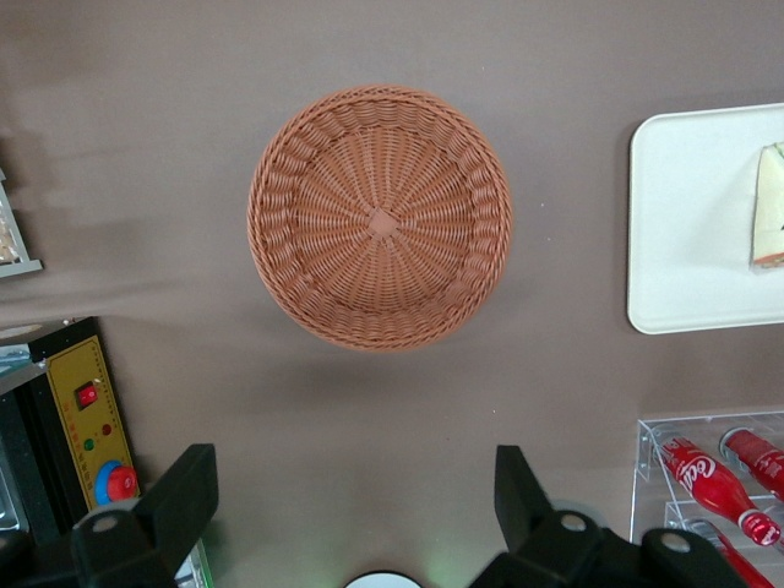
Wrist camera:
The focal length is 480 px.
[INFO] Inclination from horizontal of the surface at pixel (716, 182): 0 degrees
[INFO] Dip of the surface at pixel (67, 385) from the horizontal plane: 90 degrees
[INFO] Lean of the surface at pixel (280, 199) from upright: 33 degrees
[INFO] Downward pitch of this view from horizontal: 78 degrees
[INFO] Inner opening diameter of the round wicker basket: 0.274 meters
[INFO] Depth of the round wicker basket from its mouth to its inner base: 0.045 meters
